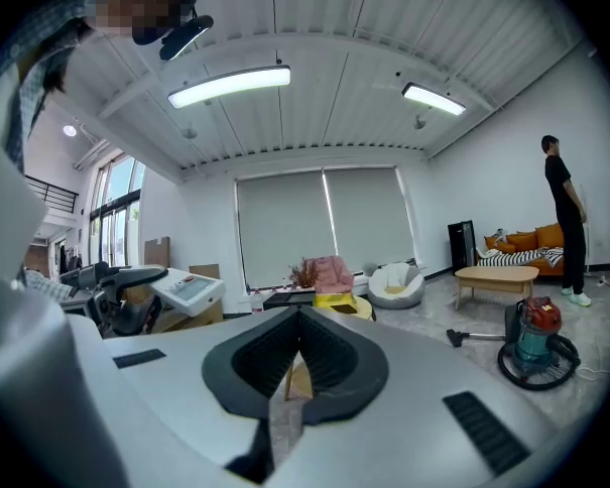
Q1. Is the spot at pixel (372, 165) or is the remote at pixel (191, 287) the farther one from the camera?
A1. The spot at pixel (372, 165) is the more distant one.

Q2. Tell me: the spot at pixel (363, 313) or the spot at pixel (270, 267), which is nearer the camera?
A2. Should be the spot at pixel (363, 313).

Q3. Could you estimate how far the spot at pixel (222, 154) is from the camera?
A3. 2.34 m or so.

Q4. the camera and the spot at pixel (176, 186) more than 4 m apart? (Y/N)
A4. N

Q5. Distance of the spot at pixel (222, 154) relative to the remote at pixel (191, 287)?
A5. Around 3.09 m, point to point.

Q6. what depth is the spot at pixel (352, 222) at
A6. Roughly 2.88 m from the viewpoint.

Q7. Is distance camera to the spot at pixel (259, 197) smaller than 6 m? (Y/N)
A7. Y

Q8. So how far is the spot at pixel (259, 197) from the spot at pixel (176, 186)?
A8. About 1.89 m apart.

